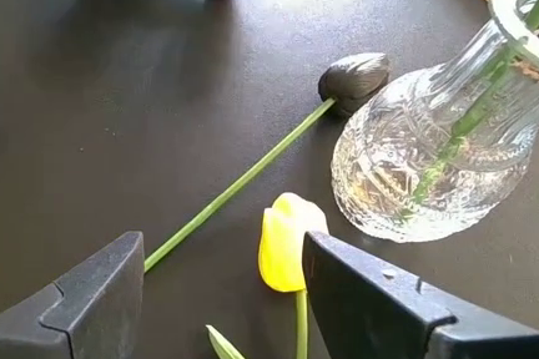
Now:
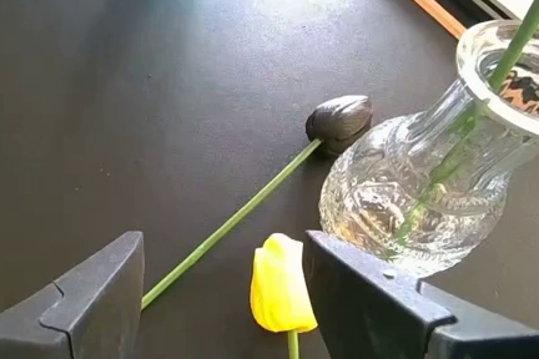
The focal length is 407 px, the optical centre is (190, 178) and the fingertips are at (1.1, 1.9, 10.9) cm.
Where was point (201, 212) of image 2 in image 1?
[209, 171]
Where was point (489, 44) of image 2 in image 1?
out of view
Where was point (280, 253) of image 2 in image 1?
[290, 212]
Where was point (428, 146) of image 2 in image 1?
[452, 97]
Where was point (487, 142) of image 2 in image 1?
[516, 92]
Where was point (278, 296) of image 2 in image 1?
[287, 255]
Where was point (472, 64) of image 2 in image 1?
[508, 0]
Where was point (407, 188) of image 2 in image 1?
[426, 144]
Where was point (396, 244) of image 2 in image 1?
[411, 203]
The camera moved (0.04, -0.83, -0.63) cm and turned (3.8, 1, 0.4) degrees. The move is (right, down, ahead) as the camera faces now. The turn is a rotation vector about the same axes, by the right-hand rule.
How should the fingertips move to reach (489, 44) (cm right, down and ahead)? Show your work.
In image 1: out of view, so can't triangulate
Depth ≈ 13.8 cm
Right of the camera ≈ 10.3 cm
Down from the camera ≈ -4.6 cm
From the fingertips = (right, down, depth) - fingertips = (10.3, -4.6, 13.8) - (1.1, 1.9, 10.9) = (9.2, -6.5, 2.9) cm
Between the fingers? no
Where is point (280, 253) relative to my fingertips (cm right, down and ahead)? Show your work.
In image 1: (290, 212)
Lens distortion: small
Corrected for the turn = (290, 212) rotated by (-3.8, -1, -0.4) degrees = (284, 238)
Parallax in y = 238 - 253 = -15 px
Pixels from centre = 238 - 178 = 60 px
Depth = (focal length * move down - pixels from centre * move ahead) / parallax = (407 * (-0.83) - 60 * (-0.63)) / (-15) = (-337.81 - (-37.8)) / (-15) = -300.01 / (-15) = 20.0 cm
Right of the camera = (x - centre x) * depth / focal length = (280 - 190) * 20.0 / 407 = 4.4 cm
Down from the camera = (y - centre y) * depth / focal length = (253 - 178) * 20.0 / 407 = 3.7 cm
From the fingertips = (right, down, depth) - fingertips = (4.4, 3.7, 20.0) - (1.1, 1.9, 10.9) = (3.3, 1.8, 9.1) cm
Between the fingers? no
